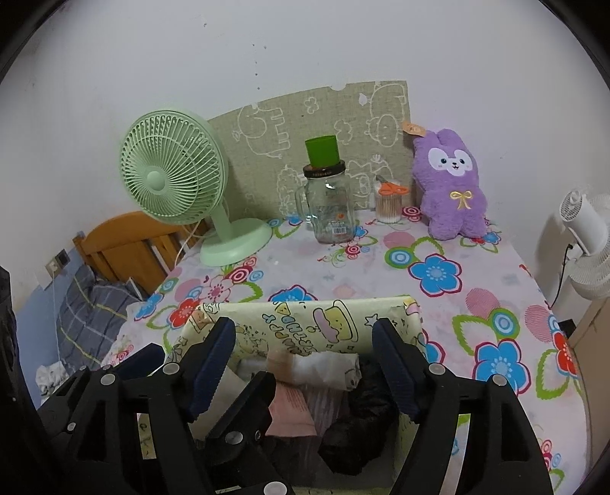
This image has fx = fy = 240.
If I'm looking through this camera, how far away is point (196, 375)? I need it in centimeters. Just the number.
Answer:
7.1
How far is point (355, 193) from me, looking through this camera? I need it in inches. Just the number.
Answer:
19.8
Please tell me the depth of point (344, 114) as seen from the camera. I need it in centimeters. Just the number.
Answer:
40.3
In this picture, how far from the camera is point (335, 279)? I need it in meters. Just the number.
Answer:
0.349
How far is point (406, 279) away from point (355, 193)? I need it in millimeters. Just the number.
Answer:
264
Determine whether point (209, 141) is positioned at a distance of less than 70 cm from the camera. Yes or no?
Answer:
yes
